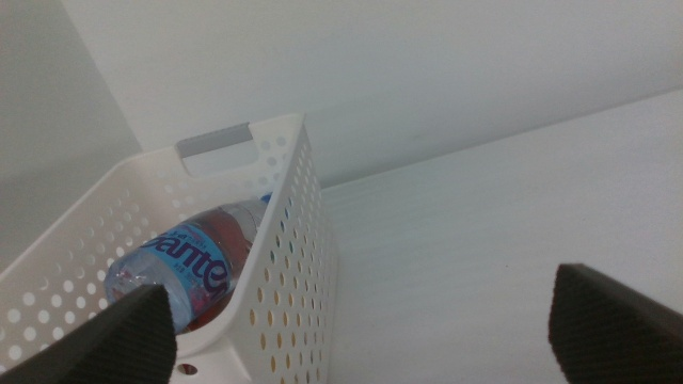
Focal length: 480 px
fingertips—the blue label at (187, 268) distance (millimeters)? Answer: approximately 242 mm
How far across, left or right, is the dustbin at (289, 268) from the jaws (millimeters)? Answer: left by 36 mm
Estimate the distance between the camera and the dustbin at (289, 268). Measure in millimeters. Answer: approximately 297 mm
